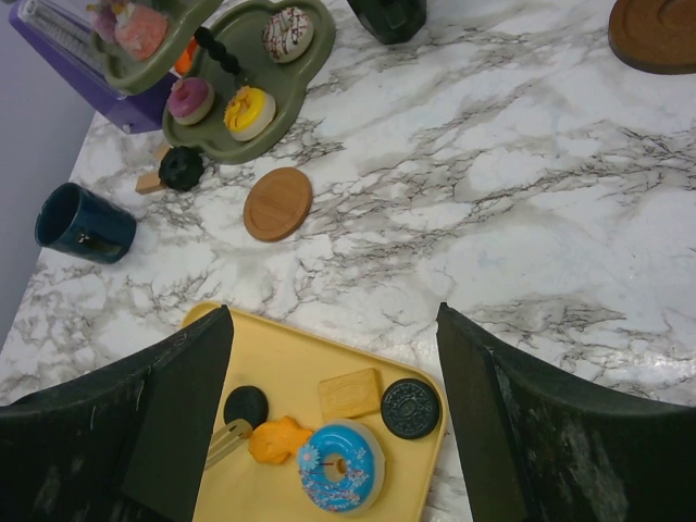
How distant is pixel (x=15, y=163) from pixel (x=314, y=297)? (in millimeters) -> 622
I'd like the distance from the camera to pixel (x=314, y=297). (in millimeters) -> 420
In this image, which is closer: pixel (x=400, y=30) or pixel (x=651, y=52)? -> pixel (x=651, y=52)
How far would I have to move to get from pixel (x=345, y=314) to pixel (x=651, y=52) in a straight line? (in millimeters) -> 336
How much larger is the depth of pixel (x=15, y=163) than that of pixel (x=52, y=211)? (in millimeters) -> 138
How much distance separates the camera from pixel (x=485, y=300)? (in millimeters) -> 344
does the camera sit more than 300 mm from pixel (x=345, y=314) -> Yes.
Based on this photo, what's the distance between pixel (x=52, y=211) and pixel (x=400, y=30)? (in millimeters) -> 495
